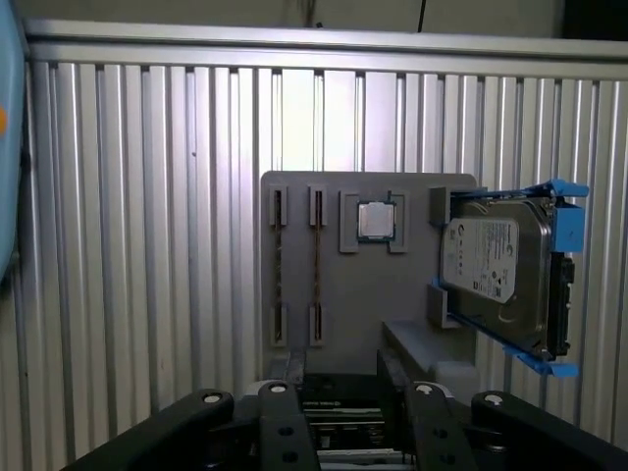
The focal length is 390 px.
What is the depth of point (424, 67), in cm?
36.6
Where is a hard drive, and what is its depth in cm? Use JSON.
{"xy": [506, 277], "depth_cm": 26.6}
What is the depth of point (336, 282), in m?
0.368
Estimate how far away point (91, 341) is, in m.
0.363
